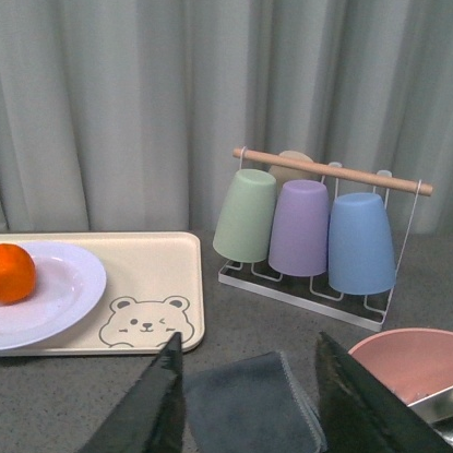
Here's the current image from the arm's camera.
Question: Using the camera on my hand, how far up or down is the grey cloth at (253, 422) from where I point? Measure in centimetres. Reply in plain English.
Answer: Shift 28.9 centimeters down to line up.

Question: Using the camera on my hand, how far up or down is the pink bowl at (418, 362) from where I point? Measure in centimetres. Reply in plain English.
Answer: Shift 23.6 centimeters down to line up.

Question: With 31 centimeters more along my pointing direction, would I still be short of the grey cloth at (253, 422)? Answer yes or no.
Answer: No

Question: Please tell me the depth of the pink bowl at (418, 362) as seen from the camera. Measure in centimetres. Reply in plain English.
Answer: Around 41.5 centimeters.

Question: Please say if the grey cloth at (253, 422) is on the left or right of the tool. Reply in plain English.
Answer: Right!

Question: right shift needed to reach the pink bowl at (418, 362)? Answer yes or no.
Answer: Yes

